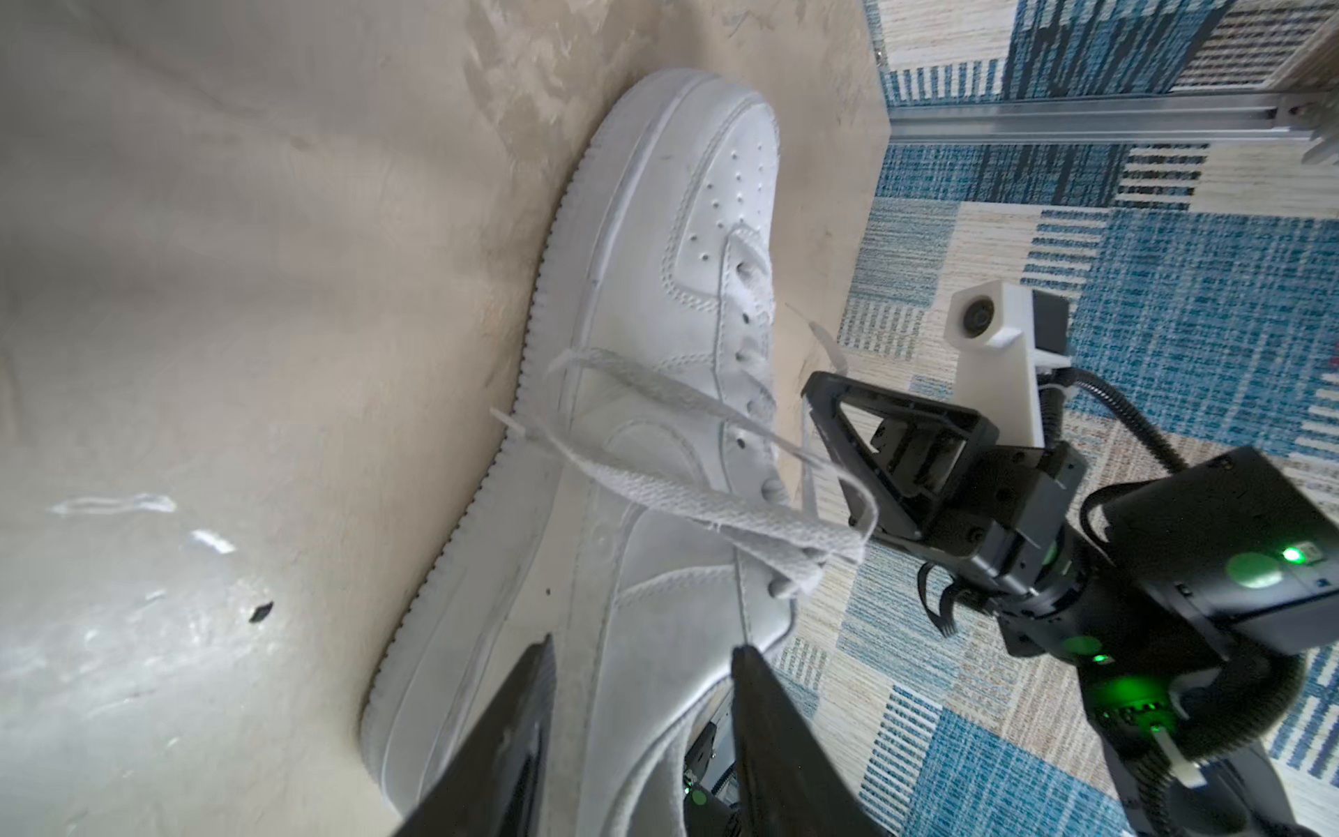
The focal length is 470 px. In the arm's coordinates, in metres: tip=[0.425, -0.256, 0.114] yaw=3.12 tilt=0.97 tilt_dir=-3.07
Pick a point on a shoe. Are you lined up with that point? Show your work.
Shoe: pixel (634, 542)
Where the gripper would land, going straight down: (376, 509)
Error right in the image ≈ 0.035 m
Error up in the image ≈ -0.003 m
Image right, in the arm's axes = (cos(yaw), sin(yaw)) = (cos(3.12), sin(3.12)) = (-1.000, 0.022)
Image up, in the arm's axes = (-sin(yaw), cos(yaw)) = (-0.022, -1.000)
Move = error right * image right + error up * image up = 0.035 * (-1.000, 0.022) + (-0.003) * (-0.022, -1.000) = (-0.035, 0.004) m
New position = tip + move = (0.425, -0.256) + (-0.035, 0.004) = (0.390, -0.252) m
Distance to move = sqrt((-0.035)^2 + 0.004^2) = 0.035 m
Lined up (within 0.02 m)? 0.035 >= 0.02, so no
